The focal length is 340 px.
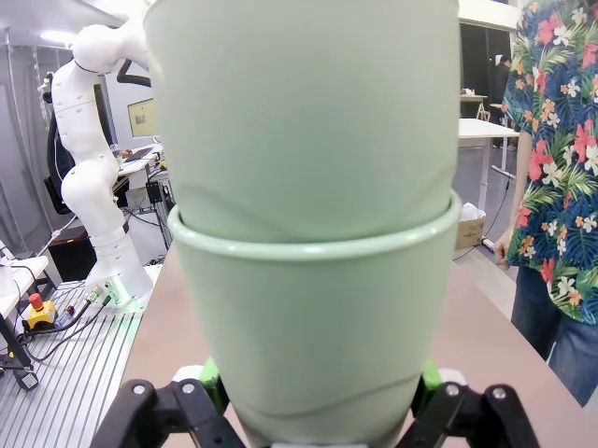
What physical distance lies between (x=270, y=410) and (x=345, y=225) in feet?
0.192

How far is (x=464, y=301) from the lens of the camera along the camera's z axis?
50.7 cm

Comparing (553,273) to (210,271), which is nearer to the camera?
(210,271)

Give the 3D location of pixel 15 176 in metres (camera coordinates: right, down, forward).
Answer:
(-3.489, -0.734, 3.019)

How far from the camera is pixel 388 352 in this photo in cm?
7.5

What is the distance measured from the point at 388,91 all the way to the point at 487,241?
2594mm

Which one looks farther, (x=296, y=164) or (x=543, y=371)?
(x=543, y=371)

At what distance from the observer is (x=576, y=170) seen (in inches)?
17.16

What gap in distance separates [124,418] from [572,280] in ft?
2.249

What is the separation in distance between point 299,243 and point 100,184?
0.800 metres

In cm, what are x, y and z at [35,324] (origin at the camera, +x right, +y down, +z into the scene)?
(-76.7, 25.6, 73.5)

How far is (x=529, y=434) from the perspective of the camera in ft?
0.198

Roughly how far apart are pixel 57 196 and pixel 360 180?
3.164m

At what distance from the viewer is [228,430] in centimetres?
7.3

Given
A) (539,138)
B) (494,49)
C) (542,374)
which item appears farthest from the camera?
(494,49)

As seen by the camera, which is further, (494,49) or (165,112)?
(494,49)

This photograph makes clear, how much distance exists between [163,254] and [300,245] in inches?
108.11

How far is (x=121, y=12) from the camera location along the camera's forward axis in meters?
3.718

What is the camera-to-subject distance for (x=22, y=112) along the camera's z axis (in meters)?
3.129

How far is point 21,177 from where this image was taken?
3.155m

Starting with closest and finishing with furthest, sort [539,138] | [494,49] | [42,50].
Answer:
[539,138] < [42,50] < [494,49]

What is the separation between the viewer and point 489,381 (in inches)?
14.10

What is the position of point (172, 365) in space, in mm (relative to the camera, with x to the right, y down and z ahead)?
(-192, 196, 457)
